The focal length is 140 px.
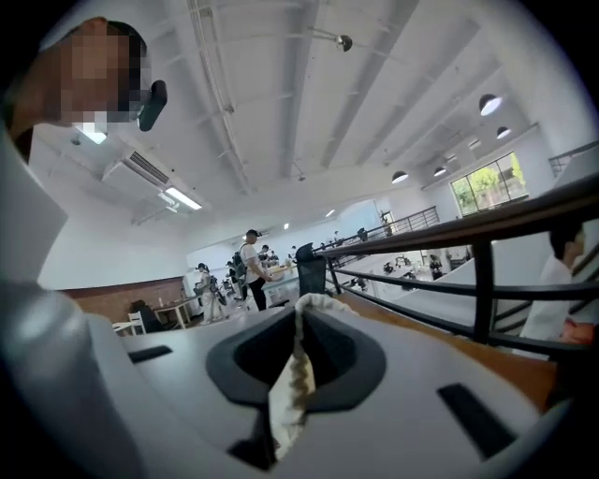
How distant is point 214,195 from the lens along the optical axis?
370.6 centimetres

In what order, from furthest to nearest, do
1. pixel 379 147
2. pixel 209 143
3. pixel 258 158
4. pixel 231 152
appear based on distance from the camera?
pixel 379 147
pixel 258 158
pixel 231 152
pixel 209 143

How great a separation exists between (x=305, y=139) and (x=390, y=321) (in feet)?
12.664

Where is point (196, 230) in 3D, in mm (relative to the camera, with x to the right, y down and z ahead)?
(-3306, -183, 3927)

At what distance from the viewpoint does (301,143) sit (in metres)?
3.038

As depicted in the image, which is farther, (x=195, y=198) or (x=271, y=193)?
(x=271, y=193)

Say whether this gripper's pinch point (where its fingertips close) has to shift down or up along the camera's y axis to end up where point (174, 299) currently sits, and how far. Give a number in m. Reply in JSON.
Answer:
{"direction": "down", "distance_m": 1.684}

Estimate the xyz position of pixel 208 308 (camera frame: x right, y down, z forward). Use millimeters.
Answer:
(-2467, 1959, 3187)

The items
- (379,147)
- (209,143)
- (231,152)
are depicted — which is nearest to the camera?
(209,143)

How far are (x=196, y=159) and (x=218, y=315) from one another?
153.82 inches

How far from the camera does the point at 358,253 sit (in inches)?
34.51

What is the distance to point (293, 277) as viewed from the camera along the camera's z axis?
82.14 inches

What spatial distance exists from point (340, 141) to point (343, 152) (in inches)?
29.44

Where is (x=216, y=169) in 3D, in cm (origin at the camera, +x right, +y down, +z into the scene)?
(-191.6, -155.0, 282.1)

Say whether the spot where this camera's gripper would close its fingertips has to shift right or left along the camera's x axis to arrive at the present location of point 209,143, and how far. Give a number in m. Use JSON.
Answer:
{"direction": "left", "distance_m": 1.683}

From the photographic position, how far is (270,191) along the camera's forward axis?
4.372 metres

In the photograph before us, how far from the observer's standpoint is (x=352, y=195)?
4.667 meters

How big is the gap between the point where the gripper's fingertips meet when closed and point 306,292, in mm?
1405

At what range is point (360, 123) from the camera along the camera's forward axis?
2833 millimetres

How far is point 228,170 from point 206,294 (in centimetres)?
330.6

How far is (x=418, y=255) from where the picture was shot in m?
6.151

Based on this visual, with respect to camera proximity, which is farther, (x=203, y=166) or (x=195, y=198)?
(x=195, y=198)

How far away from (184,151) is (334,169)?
4.432 m

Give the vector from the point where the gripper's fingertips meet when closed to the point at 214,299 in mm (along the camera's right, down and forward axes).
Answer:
(-2345, 1724, 3281)

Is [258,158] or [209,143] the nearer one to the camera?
[209,143]

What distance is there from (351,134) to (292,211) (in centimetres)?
284.8

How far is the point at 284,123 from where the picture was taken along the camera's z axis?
2.421 m
